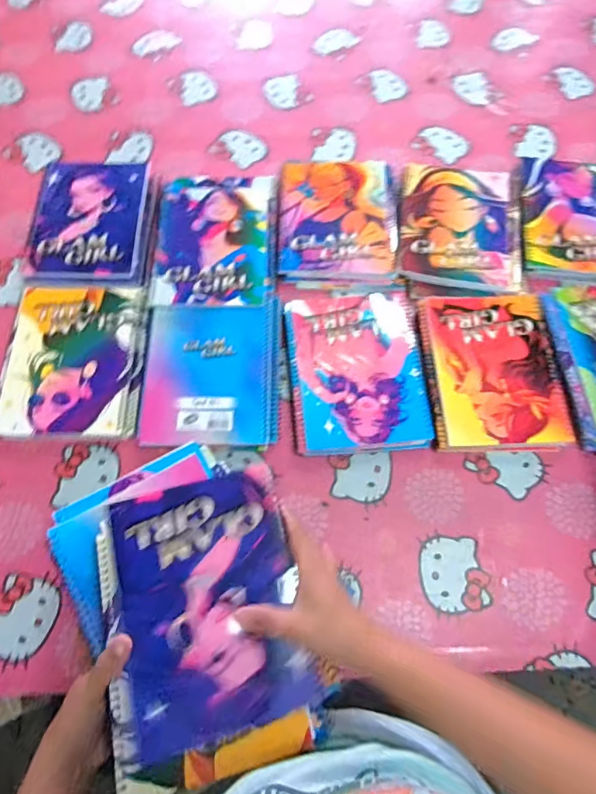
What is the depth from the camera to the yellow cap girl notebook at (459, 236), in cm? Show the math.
Edge pixels: (459, 169), (459, 288)
Real size across the line of sight ≈ 16.5 cm
Size in pixels = 288 − 169 = 119 px
Focal length ≈ 470 px
Depth = focal length × real size / size in pixels = 470 × 16.5 / 119 = 65.2 cm
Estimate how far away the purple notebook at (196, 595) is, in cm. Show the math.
Edge pixels: (163, 489), (229, 738)
Real size across the line of sight ≈ 21.7 cm
Size in pixels = √((229 − 163)² + (738 − 489)²) = 258 px
Depth = focal length × real size / size in pixels = 470 × 21.7 / 258 = 39.5 cm
